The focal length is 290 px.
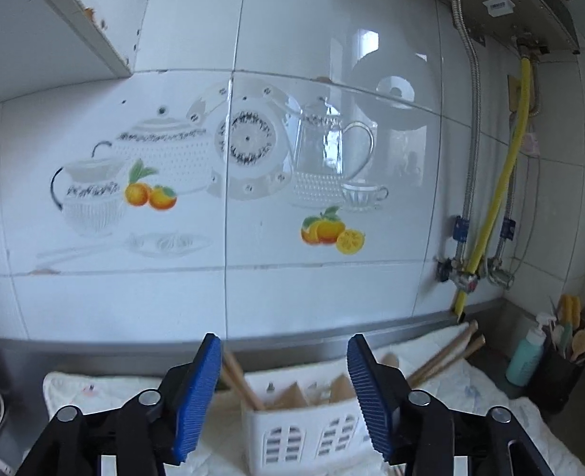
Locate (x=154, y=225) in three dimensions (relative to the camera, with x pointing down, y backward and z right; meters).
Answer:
(-0.018, -0.332, -0.168)

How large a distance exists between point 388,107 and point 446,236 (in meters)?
0.25

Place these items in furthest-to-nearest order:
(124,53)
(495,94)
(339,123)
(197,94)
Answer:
(495,94)
(339,123)
(197,94)
(124,53)

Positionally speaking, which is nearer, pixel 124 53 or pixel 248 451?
pixel 124 53

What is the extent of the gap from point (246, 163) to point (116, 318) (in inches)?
10.67

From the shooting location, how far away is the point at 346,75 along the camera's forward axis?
14.06 inches

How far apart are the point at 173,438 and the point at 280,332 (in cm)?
37.5

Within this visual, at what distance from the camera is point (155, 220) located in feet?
1.09

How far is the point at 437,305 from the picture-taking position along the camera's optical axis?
0.52m

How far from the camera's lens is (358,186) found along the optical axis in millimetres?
402

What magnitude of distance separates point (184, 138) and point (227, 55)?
0.12 meters

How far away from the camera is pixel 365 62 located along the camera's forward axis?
0.36 m

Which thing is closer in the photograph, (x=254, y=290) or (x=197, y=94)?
(x=197, y=94)

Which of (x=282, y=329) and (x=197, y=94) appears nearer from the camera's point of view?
(x=197, y=94)

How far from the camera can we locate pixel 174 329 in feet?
1.22

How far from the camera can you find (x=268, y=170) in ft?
1.18

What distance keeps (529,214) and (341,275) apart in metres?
0.52

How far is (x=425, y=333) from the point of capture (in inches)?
19.25

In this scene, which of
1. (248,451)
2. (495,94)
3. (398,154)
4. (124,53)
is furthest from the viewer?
(495,94)

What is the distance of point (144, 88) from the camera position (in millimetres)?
287

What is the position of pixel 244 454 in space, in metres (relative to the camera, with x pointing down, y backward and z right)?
(0.283, -0.308, -0.062)

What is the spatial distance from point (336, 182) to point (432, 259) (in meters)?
0.24

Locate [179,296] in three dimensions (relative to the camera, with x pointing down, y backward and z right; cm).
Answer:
(7.6, -36.4, -14.9)
